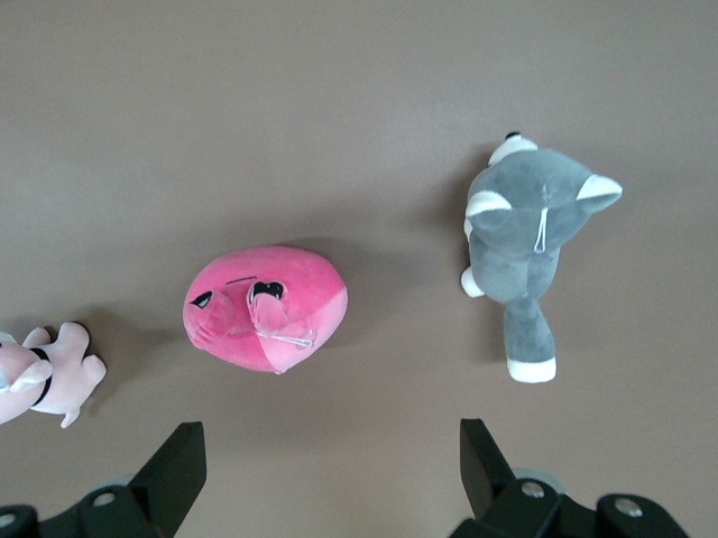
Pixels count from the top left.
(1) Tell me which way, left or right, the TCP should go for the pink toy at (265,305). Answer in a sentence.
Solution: To line up with the pink toy at (265,305), the gripper must shift left.
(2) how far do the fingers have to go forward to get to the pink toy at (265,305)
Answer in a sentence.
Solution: Along the gripper's pointing direction, the pink toy at (265,305) lies ahead of the fingertips by 0.235 meters.
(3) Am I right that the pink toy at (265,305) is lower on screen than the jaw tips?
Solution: No.
